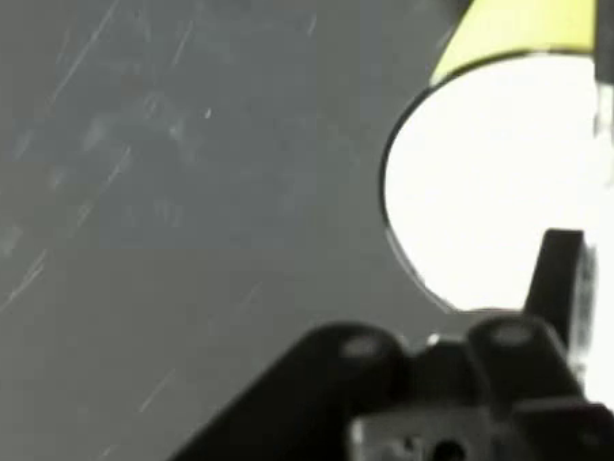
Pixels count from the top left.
Report the depth value at pixel (273,415). Answer in metres.
approximately 0.111 metres
I wonder if pixel (114,374) is further away from the camera than pixel (177,242). Return a boolean.
true
Is the separation between pixel (131,210) and the camera under 0.7 metres? Return a boolean.
true
is the camera less than 0.2 metres away from pixel (276,433)
Return a boolean.
true
What's the depth of pixel (256,114) in this frame, in metres?
approximately 0.367 metres
What's the camera's distance to pixel (412,327), in metres?
approximately 0.414 metres
